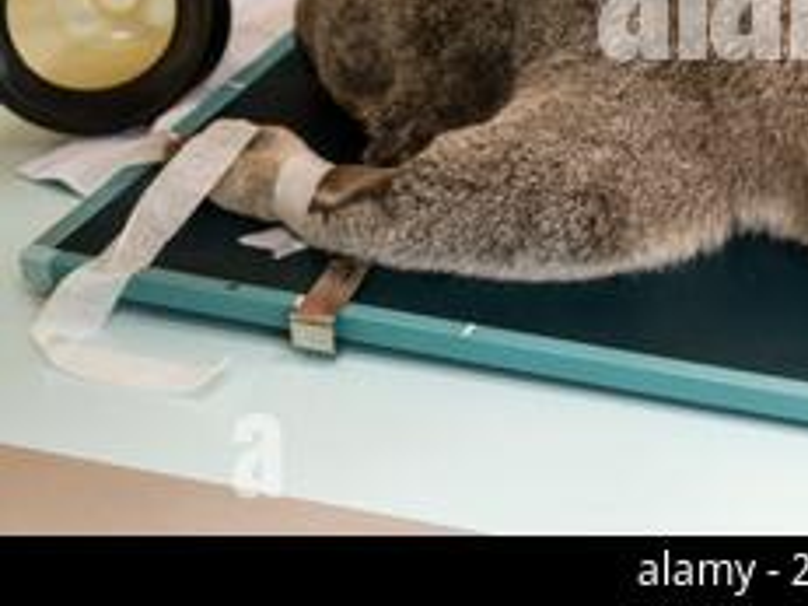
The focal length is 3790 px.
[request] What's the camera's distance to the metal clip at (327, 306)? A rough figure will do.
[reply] 192cm.
